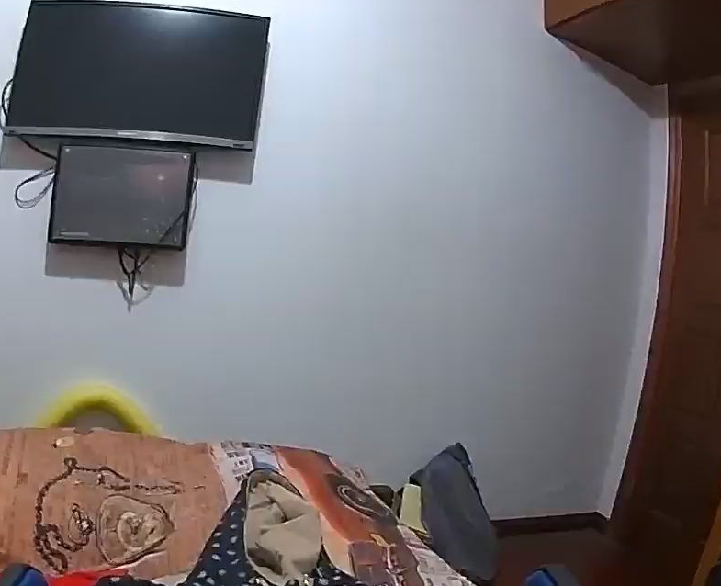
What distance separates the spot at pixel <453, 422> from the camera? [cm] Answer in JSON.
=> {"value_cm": 198.0}
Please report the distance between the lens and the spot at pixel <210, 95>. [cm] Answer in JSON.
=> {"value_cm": 153.3}
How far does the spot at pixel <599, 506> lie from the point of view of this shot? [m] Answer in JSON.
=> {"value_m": 2.313}
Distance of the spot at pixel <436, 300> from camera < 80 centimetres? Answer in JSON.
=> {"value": false}
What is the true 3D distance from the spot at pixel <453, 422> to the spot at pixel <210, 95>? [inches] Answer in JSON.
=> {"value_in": 53.5}
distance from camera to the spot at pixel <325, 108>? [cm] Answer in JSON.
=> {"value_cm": 173.7}
